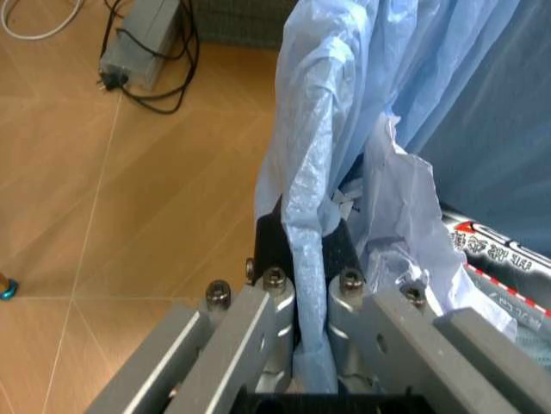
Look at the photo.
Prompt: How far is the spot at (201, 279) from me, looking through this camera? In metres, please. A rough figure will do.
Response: 0.62 m.

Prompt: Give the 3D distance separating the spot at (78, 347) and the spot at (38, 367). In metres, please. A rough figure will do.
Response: They're about 0.07 m apart.

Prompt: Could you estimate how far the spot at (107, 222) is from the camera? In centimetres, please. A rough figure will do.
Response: Around 64 cm.

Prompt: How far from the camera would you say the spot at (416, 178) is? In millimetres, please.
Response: The depth is 122 mm.

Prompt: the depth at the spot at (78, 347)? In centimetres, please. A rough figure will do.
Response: Roughly 54 cm from the viewpoint.

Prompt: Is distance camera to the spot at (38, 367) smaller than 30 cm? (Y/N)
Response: N.

